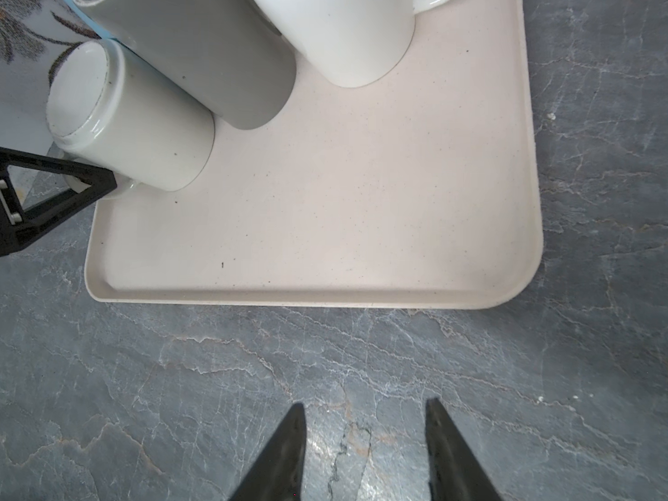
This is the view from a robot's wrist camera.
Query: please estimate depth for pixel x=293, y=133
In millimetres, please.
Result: I'd estimate 246 mm.
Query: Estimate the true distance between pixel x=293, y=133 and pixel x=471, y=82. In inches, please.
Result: Approximately 5.2 in.
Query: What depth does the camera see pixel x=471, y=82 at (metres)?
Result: Maybe 0.186 m.
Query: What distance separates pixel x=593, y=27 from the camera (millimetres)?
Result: I'd estimate 162 mm.
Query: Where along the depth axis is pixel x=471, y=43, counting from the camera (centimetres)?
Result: Around 19.0 cm.
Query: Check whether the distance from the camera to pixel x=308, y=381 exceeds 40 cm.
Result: No
